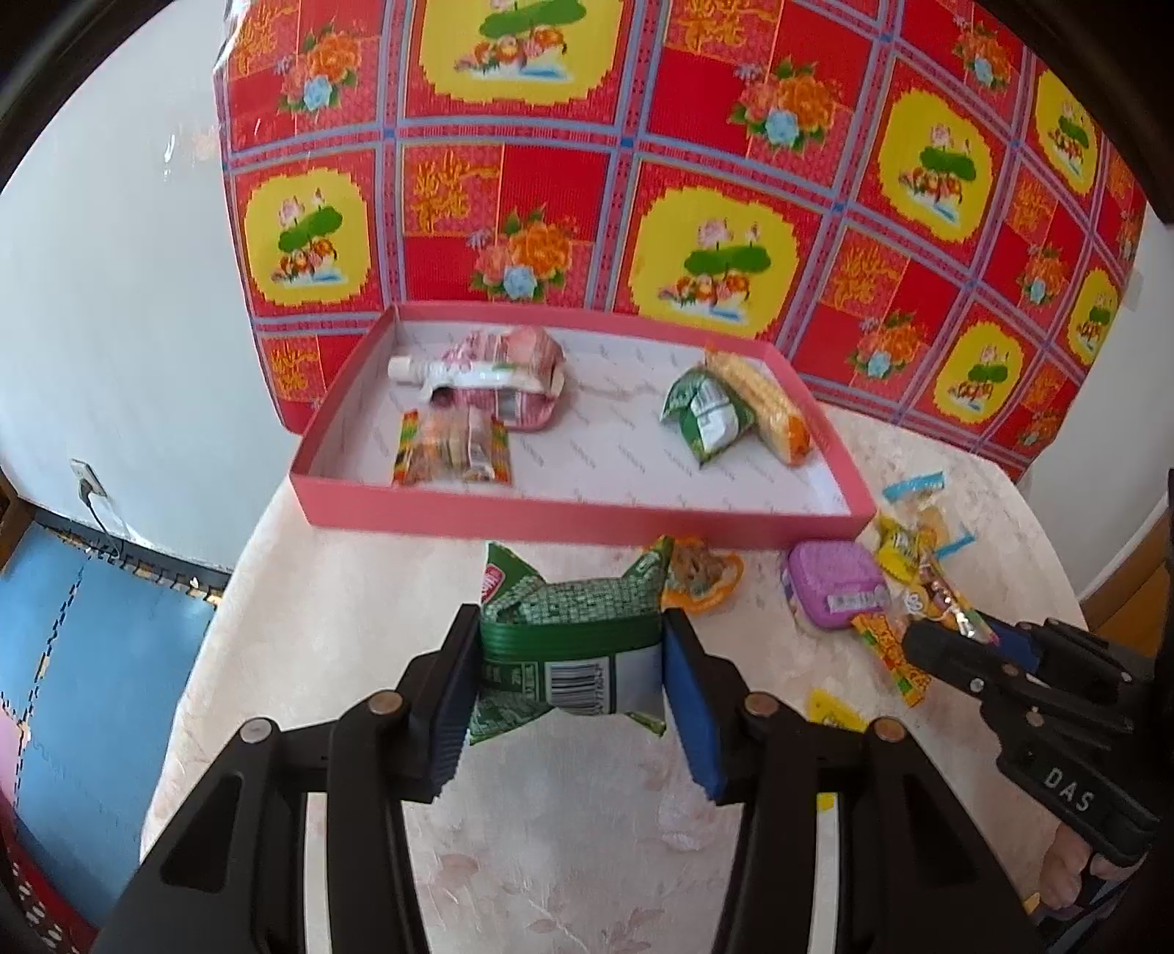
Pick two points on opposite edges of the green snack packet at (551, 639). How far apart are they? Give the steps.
True span ≈ 4.4 cm
Edge pixels: (480, 636), (661, 644)
Span in pixels = √((661 − 480)² + (644 − 636)²) = 181 px
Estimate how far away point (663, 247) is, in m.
0.256
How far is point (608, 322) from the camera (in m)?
0.293
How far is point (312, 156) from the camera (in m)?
0.196
